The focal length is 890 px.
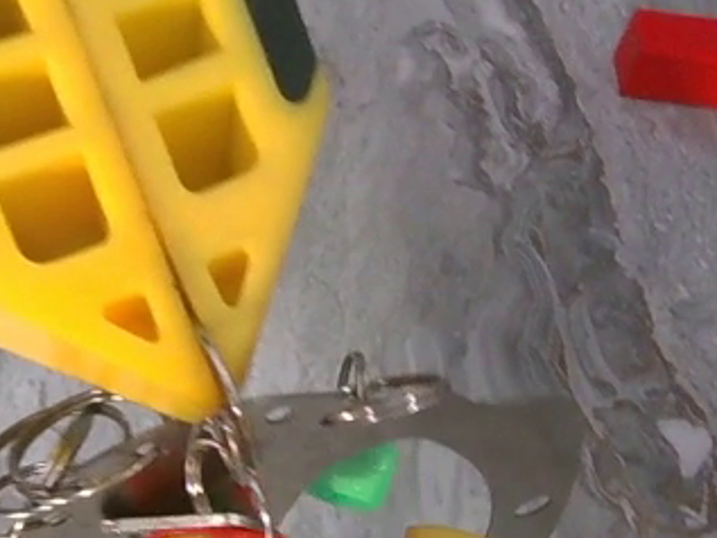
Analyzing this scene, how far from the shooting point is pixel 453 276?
35.0 centimetres

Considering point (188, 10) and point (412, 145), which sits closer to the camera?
point (188, 10)

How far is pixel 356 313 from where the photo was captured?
0.335 metres

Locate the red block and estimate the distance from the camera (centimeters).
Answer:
(693,59), 39.5 centimeters

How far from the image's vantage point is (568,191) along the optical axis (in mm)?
381

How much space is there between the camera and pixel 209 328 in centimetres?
10.0

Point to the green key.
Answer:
(358,482)

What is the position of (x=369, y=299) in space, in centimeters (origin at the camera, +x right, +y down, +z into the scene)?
(0.4, 1.2, 33.9)

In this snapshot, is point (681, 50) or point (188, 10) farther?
point (681, 50)

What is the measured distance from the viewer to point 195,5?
0.099m

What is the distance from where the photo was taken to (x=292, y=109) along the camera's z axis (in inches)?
4.03

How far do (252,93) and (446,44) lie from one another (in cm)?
33.8

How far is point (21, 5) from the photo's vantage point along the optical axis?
0.303 feet

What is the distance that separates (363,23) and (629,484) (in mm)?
239

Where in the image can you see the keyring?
[62, 460]

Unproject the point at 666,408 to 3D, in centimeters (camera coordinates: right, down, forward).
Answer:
(11.2, 5.1, 33.1)

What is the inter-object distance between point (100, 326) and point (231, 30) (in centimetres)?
3.6

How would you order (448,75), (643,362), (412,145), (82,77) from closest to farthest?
(82,77)
(643,362)
(412,145)
(448,75)

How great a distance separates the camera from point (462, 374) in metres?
0.327

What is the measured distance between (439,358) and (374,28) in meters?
0.176
